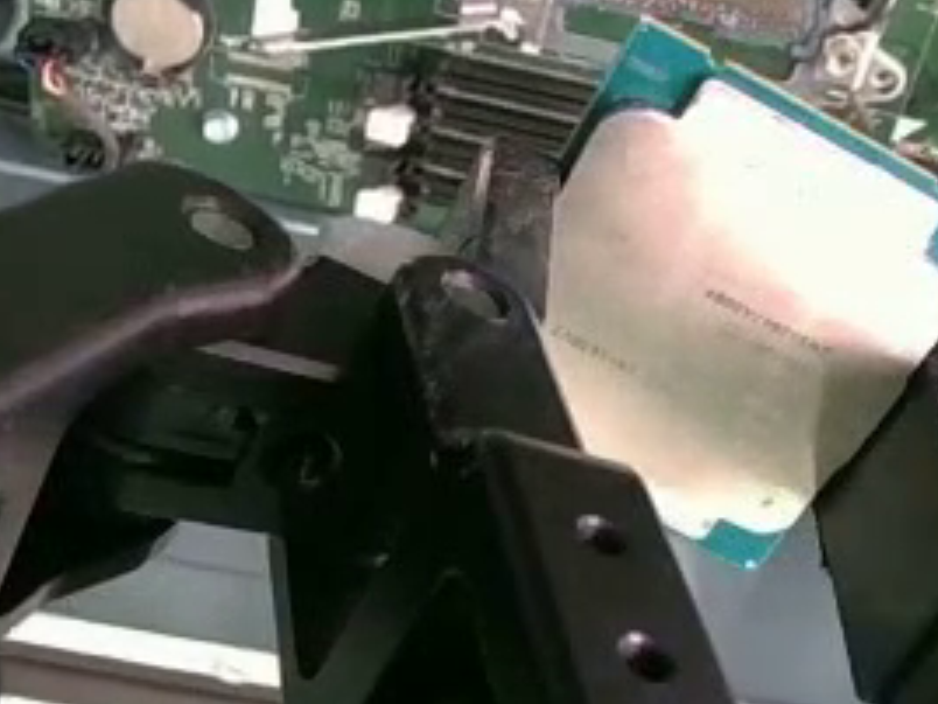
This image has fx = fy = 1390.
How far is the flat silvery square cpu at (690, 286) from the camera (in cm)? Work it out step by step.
True span ~ 4.2 cm
Endpoints: (555, 205), (891, 407)
Apparent span = sqrt((891 - 555)**2 + (407 - 205)**2) = 392 px
Depth = focal length * true span / apparent span = 1390 * 4.2 / 392 = 14.9 cm
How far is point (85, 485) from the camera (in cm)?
10.0
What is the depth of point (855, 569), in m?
0.146
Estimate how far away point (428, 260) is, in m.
0.115
